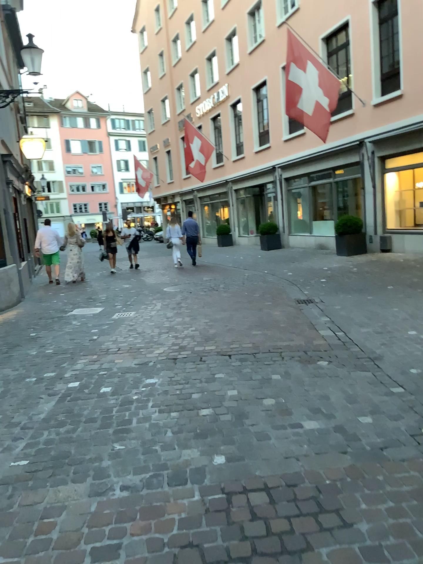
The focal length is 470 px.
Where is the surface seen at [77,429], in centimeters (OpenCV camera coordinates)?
(-89, 102, 312)

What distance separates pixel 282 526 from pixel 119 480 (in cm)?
91

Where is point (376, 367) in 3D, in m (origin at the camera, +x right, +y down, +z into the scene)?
(1.37, 0.76, 3.87)

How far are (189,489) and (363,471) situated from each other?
88 centimetres

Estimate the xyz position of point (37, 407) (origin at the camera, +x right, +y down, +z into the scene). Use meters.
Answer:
(-1.33, 1.01, 3.61)

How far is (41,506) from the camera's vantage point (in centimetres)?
229

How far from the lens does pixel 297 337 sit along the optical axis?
16.4ft

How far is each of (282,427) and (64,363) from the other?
8.62 feet

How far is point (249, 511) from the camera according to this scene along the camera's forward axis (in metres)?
2.11

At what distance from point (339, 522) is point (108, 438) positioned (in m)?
1.53

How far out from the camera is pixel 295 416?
307cm

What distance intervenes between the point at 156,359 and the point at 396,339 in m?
2.36

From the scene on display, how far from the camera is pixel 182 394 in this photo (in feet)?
11.8

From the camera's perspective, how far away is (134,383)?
3.93 m

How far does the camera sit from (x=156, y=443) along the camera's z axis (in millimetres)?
2828

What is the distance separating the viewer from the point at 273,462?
2.51m

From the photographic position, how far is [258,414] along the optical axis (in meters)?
3.14
